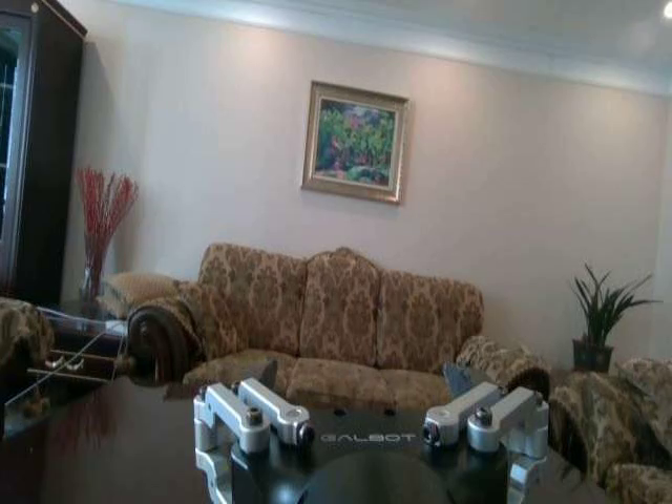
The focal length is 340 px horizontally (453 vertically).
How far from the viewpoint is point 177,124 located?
2744mm

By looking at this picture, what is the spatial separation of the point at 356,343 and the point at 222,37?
2137 mm

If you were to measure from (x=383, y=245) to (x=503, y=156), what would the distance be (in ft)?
3.799

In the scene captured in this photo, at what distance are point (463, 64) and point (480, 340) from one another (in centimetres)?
173.3

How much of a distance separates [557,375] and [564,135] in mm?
1542

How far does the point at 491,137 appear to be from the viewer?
2.852 meters

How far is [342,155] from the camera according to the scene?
2787 mm

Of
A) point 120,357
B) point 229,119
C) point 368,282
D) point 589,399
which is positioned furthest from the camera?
point 229,119

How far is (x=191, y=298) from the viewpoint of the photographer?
6.479ft

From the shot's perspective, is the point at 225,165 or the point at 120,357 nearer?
the point at 120,357

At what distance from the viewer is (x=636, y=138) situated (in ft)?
9.609

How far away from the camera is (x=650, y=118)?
2.944m

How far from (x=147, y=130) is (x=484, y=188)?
2774 millimetres

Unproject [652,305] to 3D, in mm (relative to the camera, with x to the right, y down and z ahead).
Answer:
(2659, 305, 2879)

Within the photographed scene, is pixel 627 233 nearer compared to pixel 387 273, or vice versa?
pixel 387 273

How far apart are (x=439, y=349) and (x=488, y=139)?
141.9 centimetres

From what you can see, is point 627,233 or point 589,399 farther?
point 627,233

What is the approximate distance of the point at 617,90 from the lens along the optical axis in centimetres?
293.2

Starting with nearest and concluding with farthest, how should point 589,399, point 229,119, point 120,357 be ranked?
1. point 589,399
2. point 120,357
3. point 229,119

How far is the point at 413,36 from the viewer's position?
2.836 meters

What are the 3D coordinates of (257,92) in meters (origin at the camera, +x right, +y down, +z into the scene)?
(-0.667, -1.005, 2.779)

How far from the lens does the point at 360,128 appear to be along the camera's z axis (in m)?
2.787

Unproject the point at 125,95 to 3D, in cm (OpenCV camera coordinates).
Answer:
(-172.5, -98.0, 273.0)
